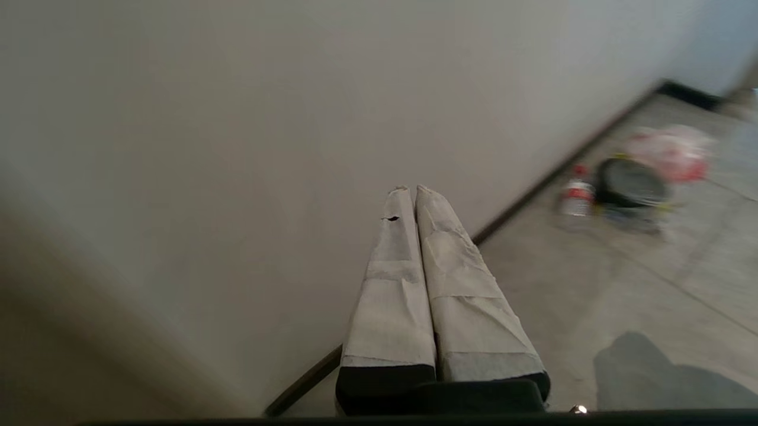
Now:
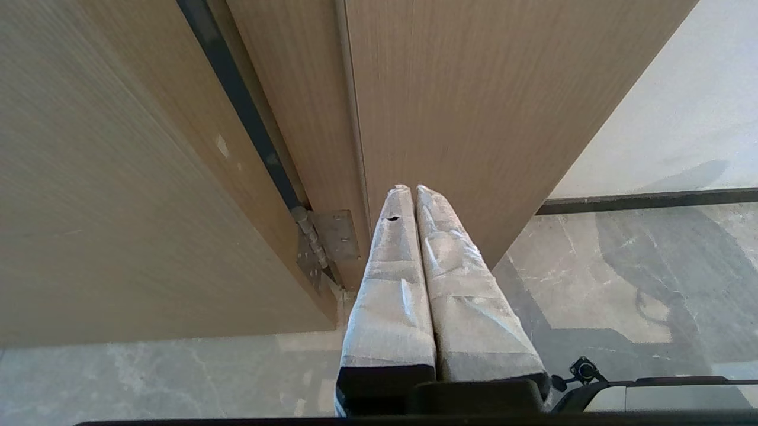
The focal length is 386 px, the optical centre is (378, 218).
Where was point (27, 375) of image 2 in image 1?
out of view
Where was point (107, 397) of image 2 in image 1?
out of view
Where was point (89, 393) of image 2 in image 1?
out of view
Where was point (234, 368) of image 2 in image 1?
out of view
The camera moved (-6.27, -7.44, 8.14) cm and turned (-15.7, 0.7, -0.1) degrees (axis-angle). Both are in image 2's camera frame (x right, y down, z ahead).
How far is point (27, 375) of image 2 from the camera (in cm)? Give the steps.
Same point in image 1: out of view, so can't triangulate
Depth by eye ≈ 66.9 cm
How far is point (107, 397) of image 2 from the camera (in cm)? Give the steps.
Same point in image 1: out of view, so can't triangulate
Depth by eye ≈ 64.7 cm
